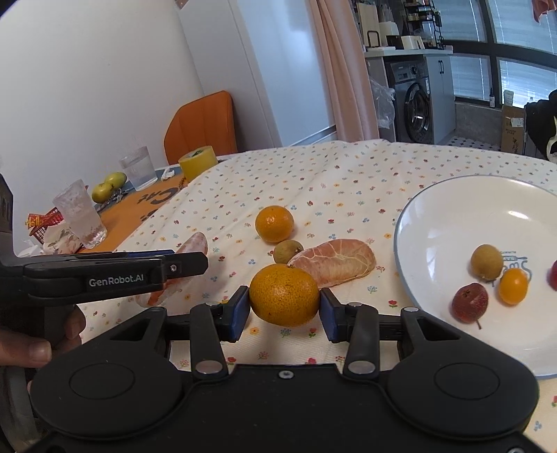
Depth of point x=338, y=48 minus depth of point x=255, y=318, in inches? Point x=338, y=48 sits 28.3 inches further back.
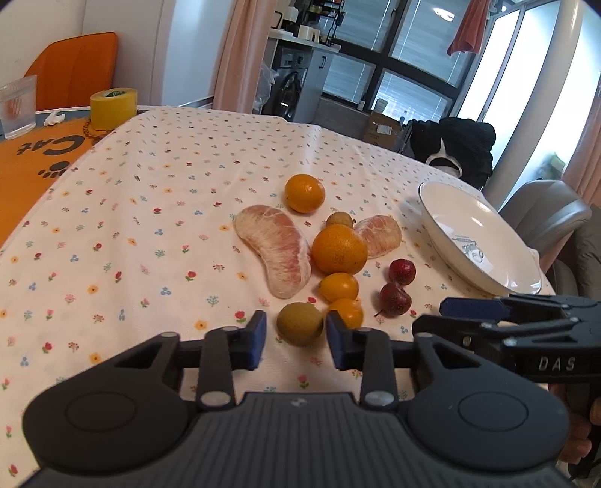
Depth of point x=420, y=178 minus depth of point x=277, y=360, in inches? Point x=420, y=178 sits 11.5 inches further back.
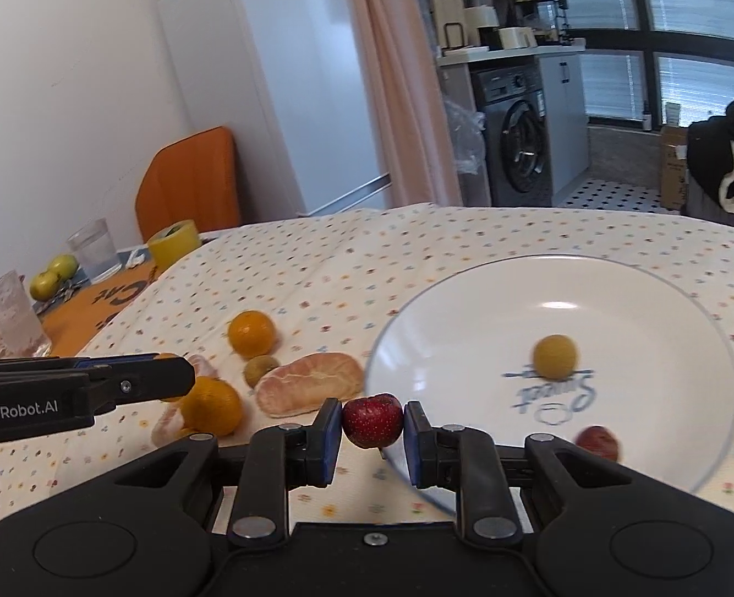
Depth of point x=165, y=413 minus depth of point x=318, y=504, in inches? Point x=165, y=413 sits 2.8 inches further back.
